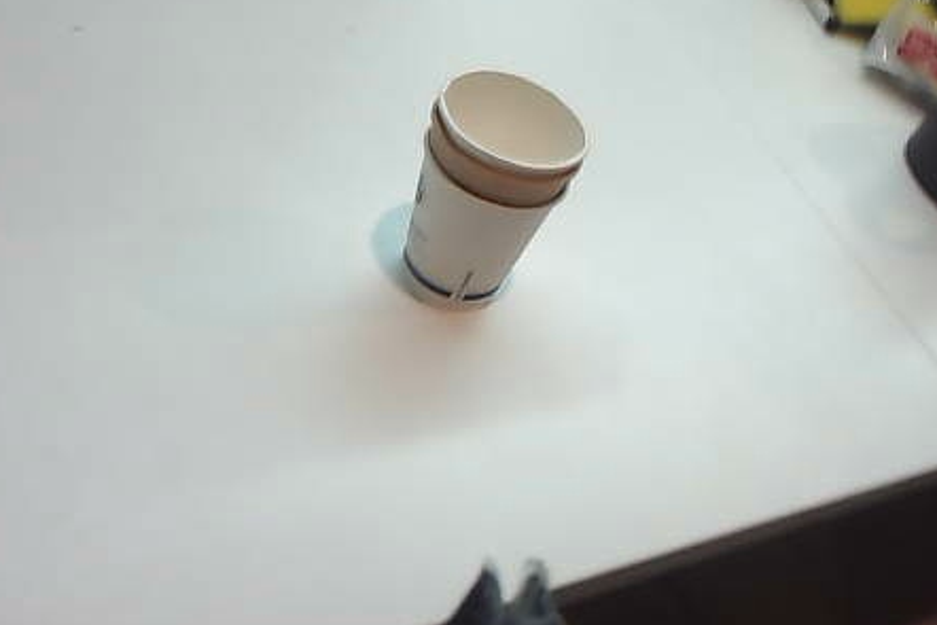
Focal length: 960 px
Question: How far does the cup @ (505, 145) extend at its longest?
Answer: It comes to about 11.9 cm.

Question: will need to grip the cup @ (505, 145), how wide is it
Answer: That'd be about 6.0 cm.

